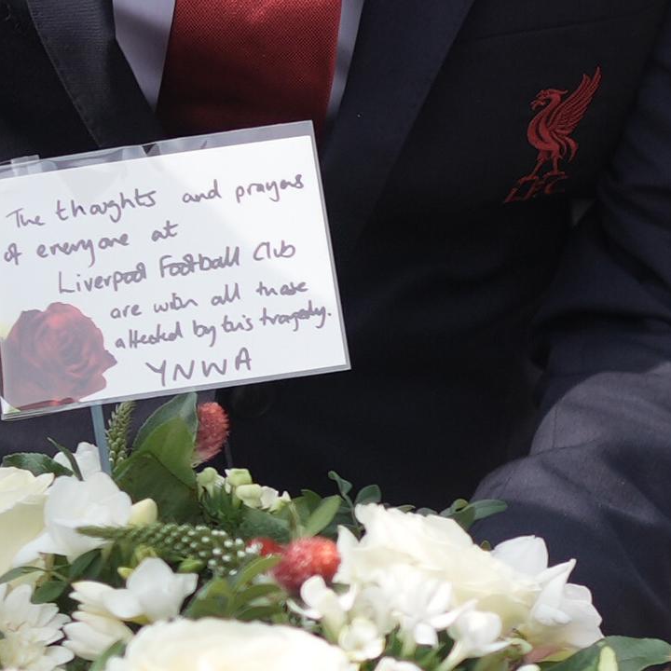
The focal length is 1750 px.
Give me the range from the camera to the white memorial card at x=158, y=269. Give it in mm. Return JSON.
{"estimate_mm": 628}
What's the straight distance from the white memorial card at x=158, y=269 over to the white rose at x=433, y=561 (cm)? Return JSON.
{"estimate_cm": 15.0}
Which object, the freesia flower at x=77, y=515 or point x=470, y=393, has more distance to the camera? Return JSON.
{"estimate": "point x=470, y=393"}
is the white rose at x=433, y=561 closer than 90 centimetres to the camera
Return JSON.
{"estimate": true}
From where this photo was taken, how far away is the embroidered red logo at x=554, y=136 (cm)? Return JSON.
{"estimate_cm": 88.7}
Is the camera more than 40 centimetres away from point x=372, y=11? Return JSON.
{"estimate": true}
